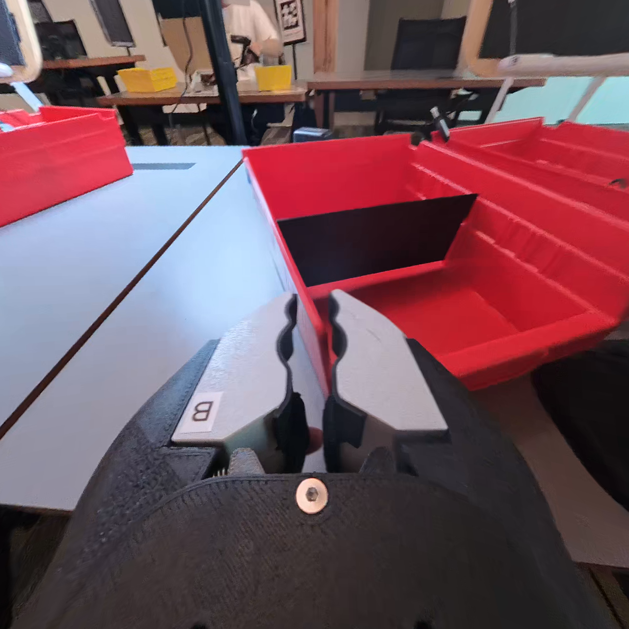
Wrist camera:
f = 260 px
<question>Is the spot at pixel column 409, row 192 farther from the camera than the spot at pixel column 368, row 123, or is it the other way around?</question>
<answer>The spot at pixel column 368, row 123.</answer>
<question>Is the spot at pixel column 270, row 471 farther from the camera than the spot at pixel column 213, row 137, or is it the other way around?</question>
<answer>The spot at pixel column 213, row 137.</answer>
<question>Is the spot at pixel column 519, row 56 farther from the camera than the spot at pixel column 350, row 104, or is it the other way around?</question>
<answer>The spot at pixel column 350, row 104.</answer>
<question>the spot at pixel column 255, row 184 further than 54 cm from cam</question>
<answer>No.</answer>
